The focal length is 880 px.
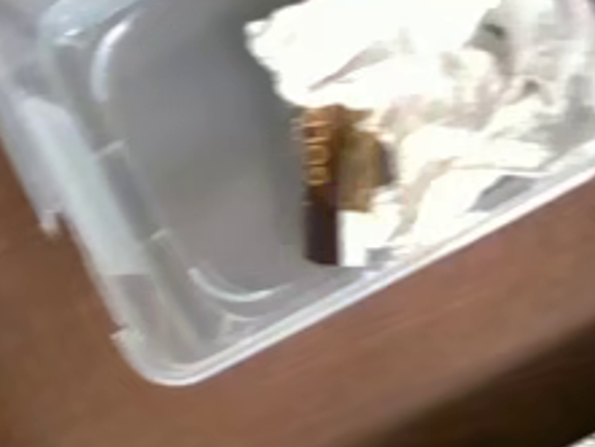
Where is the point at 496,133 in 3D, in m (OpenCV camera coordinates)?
(0.084, -0.037, 0.374)

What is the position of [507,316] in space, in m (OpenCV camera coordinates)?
(0.097, 0.043, 0.405)

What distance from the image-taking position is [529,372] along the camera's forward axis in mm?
402

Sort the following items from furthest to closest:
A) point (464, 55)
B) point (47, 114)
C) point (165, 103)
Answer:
point (165, 103)
point (464, 55)
point (47, 114)

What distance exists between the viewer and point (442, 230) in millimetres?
378

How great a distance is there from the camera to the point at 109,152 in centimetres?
41.3

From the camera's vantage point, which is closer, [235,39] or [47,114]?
[47,114]

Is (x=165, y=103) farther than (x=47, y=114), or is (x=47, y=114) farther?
(x=165, y=103)

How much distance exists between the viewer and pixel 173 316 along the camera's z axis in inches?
15.62

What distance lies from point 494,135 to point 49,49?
0.674 ft

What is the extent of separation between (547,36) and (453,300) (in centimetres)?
12.3

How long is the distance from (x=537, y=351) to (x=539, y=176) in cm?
8.7

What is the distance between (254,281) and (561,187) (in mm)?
144

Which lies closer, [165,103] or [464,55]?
[464,55]

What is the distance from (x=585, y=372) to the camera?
401mm

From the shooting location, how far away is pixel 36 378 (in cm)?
41.4

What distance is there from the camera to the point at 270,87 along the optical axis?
1.357ft

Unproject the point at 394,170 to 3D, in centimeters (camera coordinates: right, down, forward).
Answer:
(4.2, -2.3, 38.8)

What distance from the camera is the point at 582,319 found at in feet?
1.322

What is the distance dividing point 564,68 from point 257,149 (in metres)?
0.140

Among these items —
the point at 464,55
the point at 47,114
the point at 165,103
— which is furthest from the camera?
the point at 165,103

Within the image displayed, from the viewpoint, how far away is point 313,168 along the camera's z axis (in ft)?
1.242

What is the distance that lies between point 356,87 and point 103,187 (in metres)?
0.120
